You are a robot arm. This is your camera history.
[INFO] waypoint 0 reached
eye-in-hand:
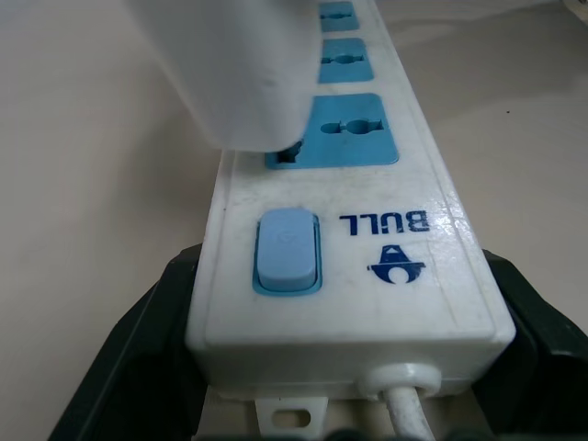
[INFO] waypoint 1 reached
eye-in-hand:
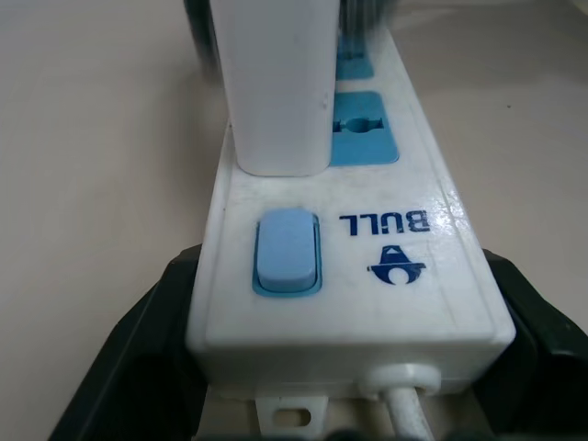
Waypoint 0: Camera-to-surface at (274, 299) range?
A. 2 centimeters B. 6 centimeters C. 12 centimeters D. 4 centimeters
B. 6 centimeters
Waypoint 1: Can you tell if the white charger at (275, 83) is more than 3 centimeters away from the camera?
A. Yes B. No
A. Yes
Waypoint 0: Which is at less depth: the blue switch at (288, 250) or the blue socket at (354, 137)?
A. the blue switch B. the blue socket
A. the blue switch
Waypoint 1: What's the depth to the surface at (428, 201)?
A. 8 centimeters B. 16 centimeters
A. 8 centimeters
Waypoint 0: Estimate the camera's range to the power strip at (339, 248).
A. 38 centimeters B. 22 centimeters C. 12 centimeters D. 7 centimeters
D. 7 centimeters
